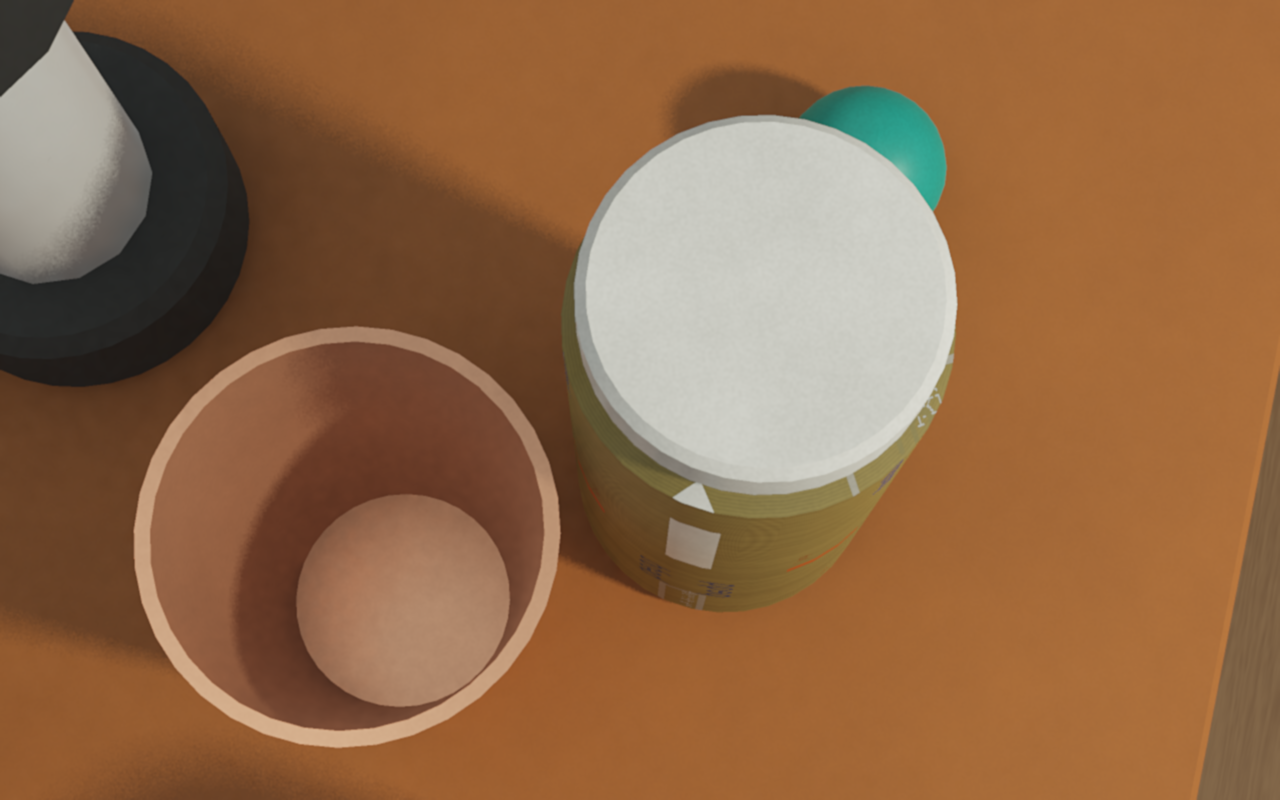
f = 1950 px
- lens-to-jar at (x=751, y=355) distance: 32.4 cm.
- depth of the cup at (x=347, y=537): 46.8 cm.
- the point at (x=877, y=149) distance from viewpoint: 45.4 cm.
